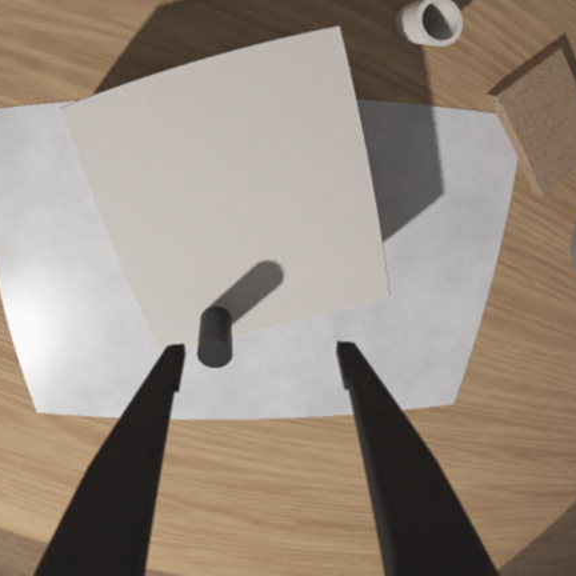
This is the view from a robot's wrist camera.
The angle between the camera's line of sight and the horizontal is 60°.
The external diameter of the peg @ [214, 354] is 0.8 inches.
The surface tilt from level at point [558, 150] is 0°.
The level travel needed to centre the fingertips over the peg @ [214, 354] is 2.9 inches.
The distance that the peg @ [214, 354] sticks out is 1.4 inches.
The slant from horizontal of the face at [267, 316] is 0°.
